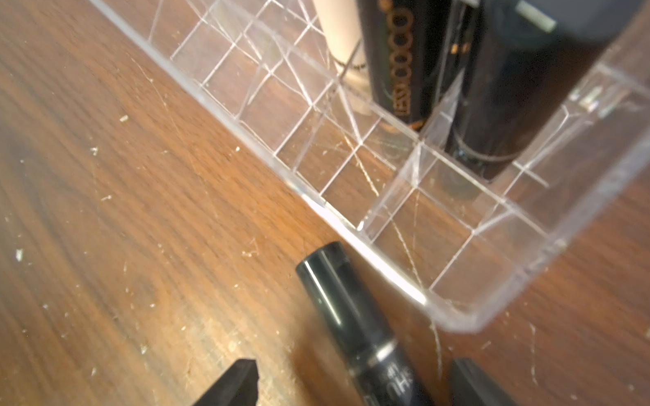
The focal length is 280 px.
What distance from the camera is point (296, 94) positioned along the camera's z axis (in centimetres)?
14.1

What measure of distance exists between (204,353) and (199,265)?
0.120 feet

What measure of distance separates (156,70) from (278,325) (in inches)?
6.09

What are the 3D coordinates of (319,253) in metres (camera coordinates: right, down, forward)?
(-0.002, 0.018, 0.101)

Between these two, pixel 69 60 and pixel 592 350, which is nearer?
pixel 592 350

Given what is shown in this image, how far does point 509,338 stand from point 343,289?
0.204ft

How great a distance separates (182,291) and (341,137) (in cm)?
10.1

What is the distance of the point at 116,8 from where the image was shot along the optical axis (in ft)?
0.634

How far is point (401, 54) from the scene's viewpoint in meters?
0.066

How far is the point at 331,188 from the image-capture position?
12.5cm

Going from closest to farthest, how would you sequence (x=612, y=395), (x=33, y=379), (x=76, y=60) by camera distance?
(x=612, y=395) → (x=33, y=379) → (x=76, y=60)

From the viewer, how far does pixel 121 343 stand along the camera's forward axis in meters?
0.134

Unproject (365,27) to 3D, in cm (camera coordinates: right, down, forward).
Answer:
(1.0, -3.8, 6.5)

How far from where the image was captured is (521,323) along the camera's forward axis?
3.71 inches

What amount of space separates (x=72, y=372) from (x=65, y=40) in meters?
0.195

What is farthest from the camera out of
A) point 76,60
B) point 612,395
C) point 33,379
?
point 76,60

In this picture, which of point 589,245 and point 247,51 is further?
point 247,51

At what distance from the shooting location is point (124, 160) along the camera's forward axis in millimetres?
161

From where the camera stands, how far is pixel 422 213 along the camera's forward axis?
11.1 centimetres

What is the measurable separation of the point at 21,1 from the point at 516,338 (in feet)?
1.200

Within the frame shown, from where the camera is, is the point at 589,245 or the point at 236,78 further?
the point at 236,78

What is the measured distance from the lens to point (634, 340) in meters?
0.085

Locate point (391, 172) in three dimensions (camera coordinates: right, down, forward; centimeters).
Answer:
(3.0, -1.2, 11.9)
